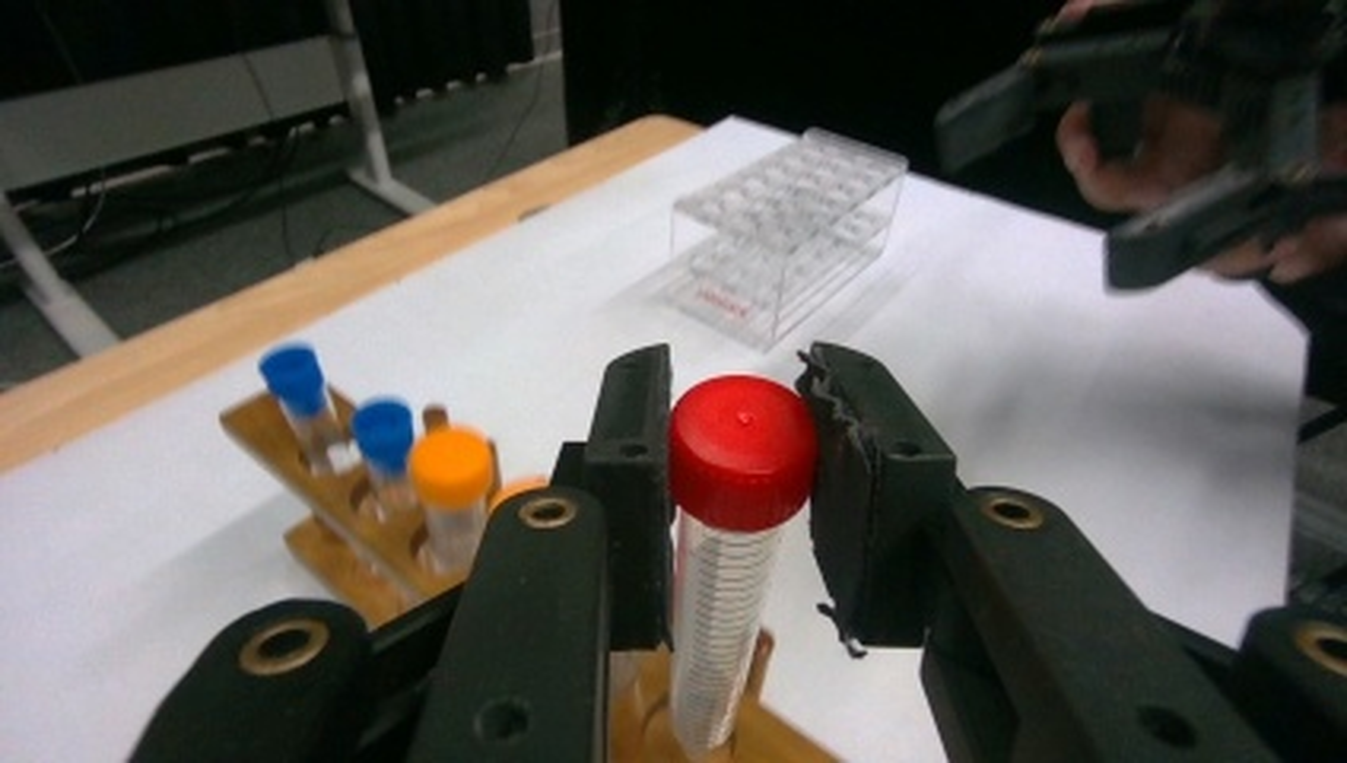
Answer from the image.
1. To decrease the gap between the orange-capped tube and the red cap at (741, 424) by moving only the orange-capped tube, do I sweep it right or left in the image?
right
2. To approach the blue cap at (293, 373) from the side facing the red cap at (741, 424), do I come in from the left or right, in the camera view?
right
